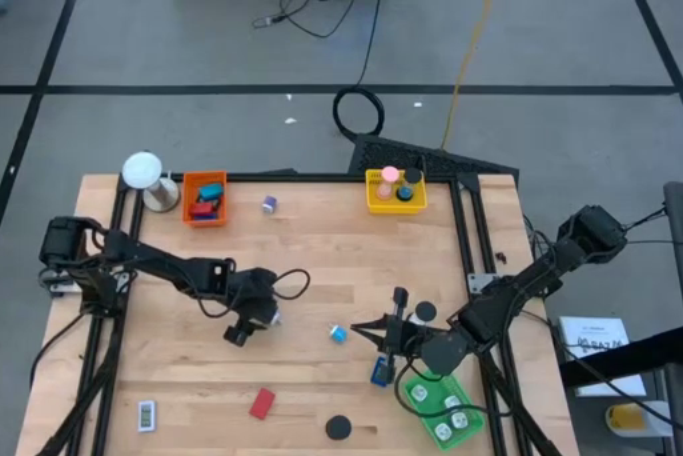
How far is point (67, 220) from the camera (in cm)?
70.5
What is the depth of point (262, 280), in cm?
84.9
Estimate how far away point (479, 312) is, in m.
0.729
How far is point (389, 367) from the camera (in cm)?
75.3
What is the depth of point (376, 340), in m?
0.780
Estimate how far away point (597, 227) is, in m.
0.694
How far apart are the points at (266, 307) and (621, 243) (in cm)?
63.8
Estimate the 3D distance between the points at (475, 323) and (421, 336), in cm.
9.4
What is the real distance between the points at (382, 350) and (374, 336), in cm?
2.7
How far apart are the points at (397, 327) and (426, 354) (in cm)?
8.5
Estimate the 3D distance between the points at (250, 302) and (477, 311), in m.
0.445
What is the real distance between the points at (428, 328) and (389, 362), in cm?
9.3
